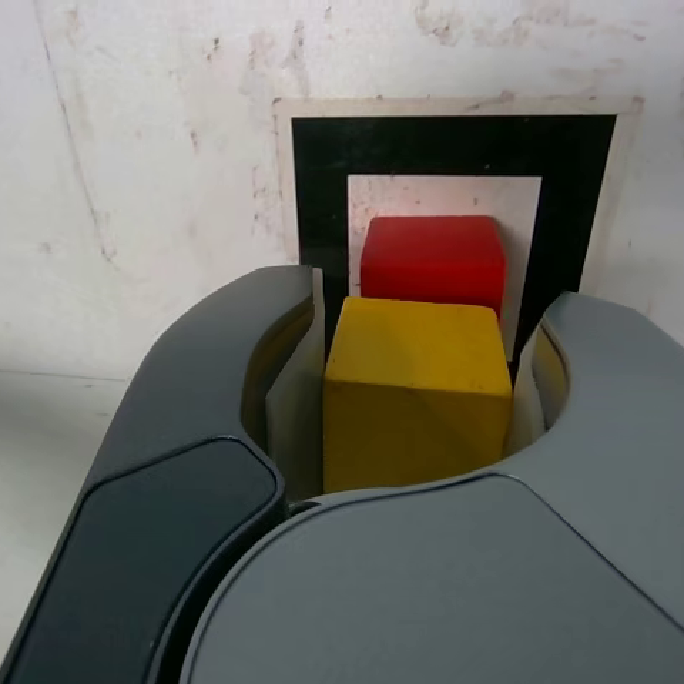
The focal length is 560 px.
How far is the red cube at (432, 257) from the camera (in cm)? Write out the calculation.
Real size: about 4.1 cm
Edge pixels: (365, 244), (505, 271)
Apparent size = sqrt((505 - 365)^2 + (271 - 244)^2) = 143 px
Distance from the camera = focal length * real size / apparent size = 560 * 4.1 / 143 = 16.1 cm
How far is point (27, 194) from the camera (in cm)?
20.7
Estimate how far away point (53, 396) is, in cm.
26.3
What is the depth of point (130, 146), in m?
0.19
